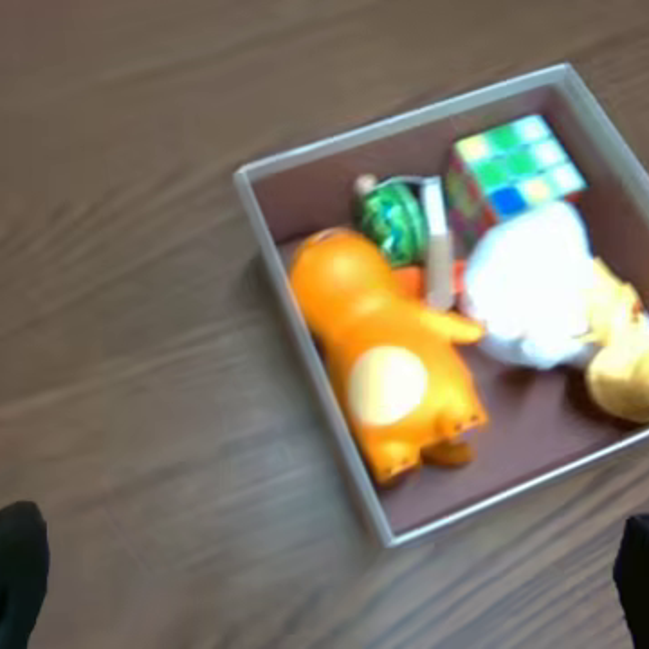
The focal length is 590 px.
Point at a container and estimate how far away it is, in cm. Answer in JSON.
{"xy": [547, 435], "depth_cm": 33.8}
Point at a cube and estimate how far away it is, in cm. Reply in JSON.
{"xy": [511, 172], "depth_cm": 33.8}
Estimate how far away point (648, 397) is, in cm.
29.5
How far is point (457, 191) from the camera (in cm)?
36.3
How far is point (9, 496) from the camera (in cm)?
32.5
